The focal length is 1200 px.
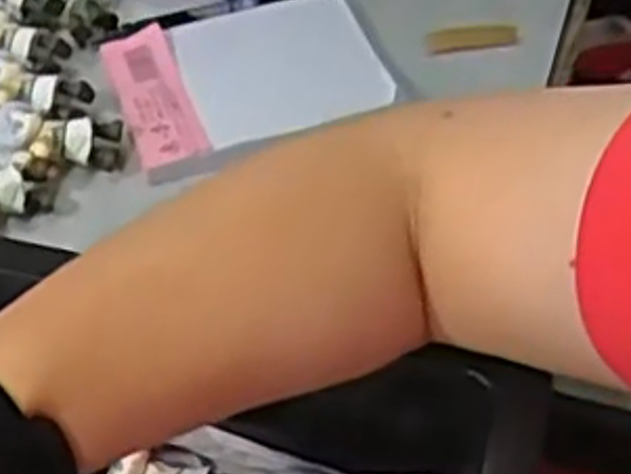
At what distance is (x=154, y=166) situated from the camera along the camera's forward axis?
0.52 meters

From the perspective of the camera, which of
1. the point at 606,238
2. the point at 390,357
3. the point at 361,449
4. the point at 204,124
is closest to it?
the point at 606,238

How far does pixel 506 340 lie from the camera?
0.36m

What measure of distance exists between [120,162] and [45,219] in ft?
0.14

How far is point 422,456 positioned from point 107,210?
18.8cm

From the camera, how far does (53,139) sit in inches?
20.51

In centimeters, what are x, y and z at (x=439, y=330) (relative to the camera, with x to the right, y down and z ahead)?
(3.8, 2.9, 37.3)

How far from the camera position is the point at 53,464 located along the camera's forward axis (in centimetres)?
31.9

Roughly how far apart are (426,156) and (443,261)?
0.101 feet

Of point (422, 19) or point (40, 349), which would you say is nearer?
point (40, 349)

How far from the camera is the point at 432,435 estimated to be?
0.43m

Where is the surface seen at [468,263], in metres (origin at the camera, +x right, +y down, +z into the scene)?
(0.044, 0.008, 0.351)

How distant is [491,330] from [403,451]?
88 mm

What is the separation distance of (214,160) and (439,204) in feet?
0.66

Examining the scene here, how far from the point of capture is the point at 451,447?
429 millimetres

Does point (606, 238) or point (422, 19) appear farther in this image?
point (422, 19)

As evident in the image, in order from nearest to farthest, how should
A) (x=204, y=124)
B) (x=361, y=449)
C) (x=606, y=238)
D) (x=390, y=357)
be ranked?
(x=606, y=238), (x=390, y=357), (x=361, y=449), (x=204, y=124)

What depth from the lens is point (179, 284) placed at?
1.090 ft

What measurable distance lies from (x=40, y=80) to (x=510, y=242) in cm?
27.1

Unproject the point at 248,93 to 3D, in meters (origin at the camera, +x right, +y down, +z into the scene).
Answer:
(-0.030, -0.064, 0.538)

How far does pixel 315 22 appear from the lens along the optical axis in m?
0.56

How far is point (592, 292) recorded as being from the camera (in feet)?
1.03

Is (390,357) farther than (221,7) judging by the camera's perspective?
No
